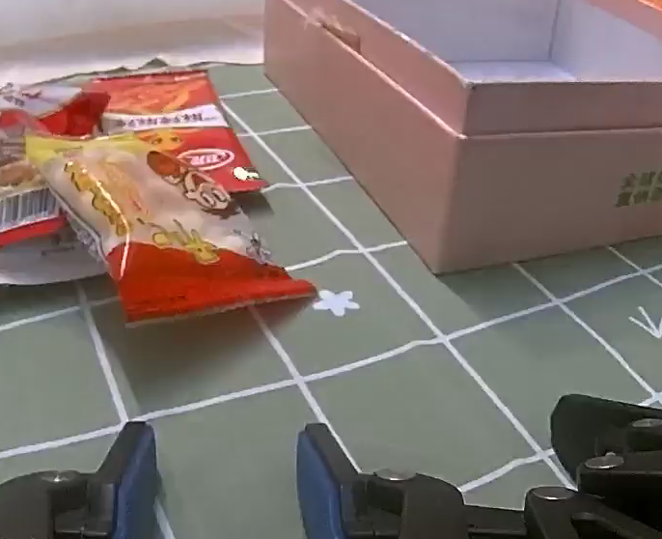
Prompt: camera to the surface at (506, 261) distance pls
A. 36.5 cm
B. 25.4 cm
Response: B. 25.4 cm

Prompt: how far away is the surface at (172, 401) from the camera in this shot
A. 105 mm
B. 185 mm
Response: B. 185 mm

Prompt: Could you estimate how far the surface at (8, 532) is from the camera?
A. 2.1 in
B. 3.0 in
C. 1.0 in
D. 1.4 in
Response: B. 3.0 in

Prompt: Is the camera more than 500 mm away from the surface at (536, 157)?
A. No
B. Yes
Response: A. No

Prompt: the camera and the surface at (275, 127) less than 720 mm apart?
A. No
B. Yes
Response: B. Yes

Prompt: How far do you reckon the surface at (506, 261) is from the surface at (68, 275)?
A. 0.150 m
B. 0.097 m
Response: A. 0.150 m

